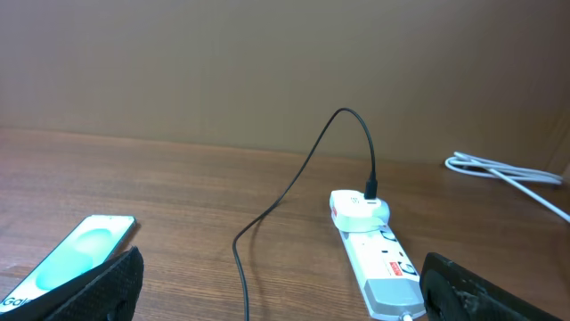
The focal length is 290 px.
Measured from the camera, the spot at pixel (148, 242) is 365 millimeters away.
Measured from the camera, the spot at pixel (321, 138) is 629 millimeters away.
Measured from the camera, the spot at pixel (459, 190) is 529 millimeters away.
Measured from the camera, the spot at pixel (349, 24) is 527 millimeters away.
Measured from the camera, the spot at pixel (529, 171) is 572 millimeters away.
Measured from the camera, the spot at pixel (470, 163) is 588 millimeters away.
